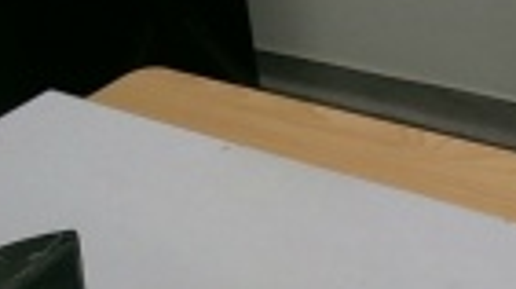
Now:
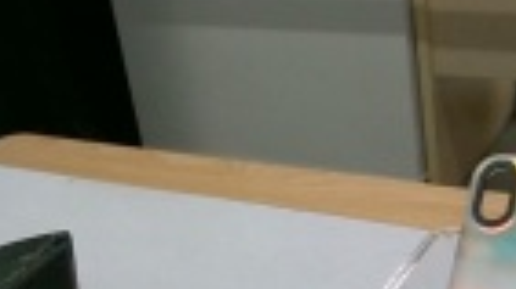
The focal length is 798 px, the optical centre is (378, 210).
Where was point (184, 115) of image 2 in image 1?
[298, 15]
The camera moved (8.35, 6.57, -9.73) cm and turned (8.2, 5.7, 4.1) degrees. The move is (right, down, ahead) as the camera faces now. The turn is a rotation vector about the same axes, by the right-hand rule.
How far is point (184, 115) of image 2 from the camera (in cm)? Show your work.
Match in image 1: (298, 15)
Lens distortion: small
Corrected for the turn = (298, 15) rotated by (-8.2, -5.7, -4.1) degrees = (210, 140)
Parallax in x = 210 - 184 = 26 px
Pixels from centre = 210 - 378 = -168 px
Depth = (focal length * move right - pixels from centre * move ahead) / parallax = (798 * 8.35 - (-168) * (-9.73)) / 26 = (6663.3 - 1634.64) / 26 = 5028.66 / 26 = 193.4 cm
